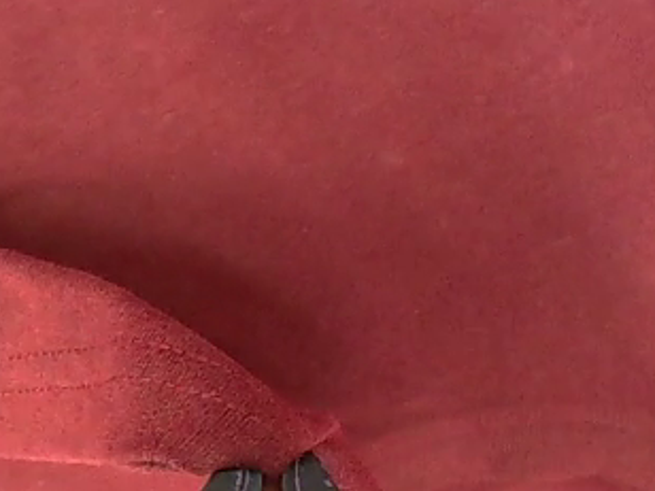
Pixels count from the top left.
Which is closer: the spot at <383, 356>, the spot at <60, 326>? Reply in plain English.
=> From the camera's viewpoint, the closer of the spot at <383, 356> and the spot at <60, 326> is the spot at <60, 326>.
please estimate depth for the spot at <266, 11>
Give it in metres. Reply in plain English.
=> From the viewpoint of this photo, the spot at <266, 11> is 0.195m away.
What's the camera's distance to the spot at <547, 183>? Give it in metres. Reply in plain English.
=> As far as I can tell, the spot at <547, 183> is 0.216m from the camera.
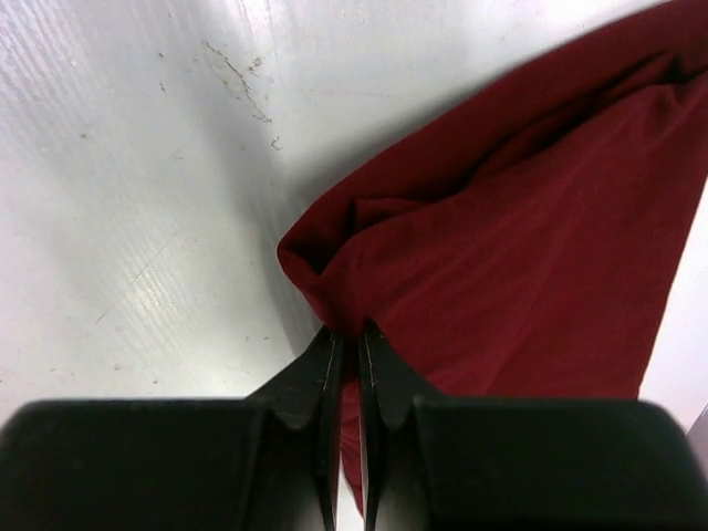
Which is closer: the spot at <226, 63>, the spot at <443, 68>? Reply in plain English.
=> From the camera's viewpoint, the closer of the spot at <226, 63> and the spot at <443, 68> is the spot at <226, 63>.
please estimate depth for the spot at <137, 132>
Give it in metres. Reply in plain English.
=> From the viewpoint of this photo, the spot at <137, 132> is 0.128m away.
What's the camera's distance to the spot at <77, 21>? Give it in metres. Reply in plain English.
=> As far as I can tell, the spot at <77, 21> is 0.108m from the camera.
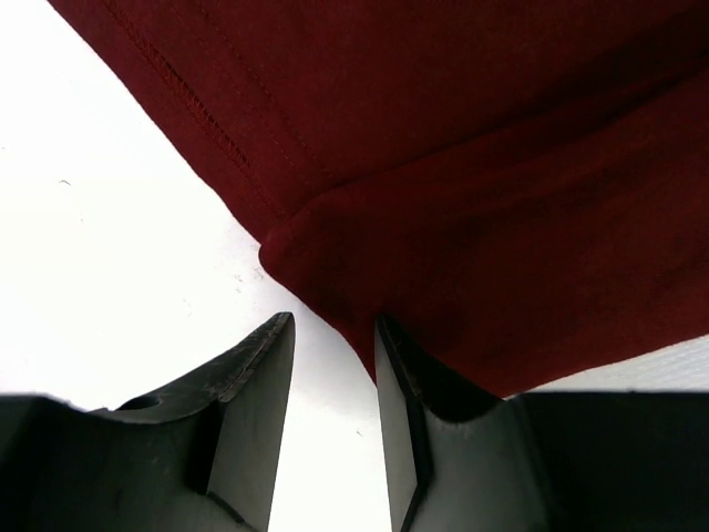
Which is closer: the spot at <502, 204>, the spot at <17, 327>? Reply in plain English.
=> From the camera's viewpoint, the closer of the spot at <502, 204> and the spot at <17, 327> is the spot at <502, 204>.
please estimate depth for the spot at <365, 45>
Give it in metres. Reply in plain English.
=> From the viewpoint of this photo, the spot at <365, 45> is 0.109m away.
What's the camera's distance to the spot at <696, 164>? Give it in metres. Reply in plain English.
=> As far as I can tell, the spot at <696, 164> is 0.100m from the camera.
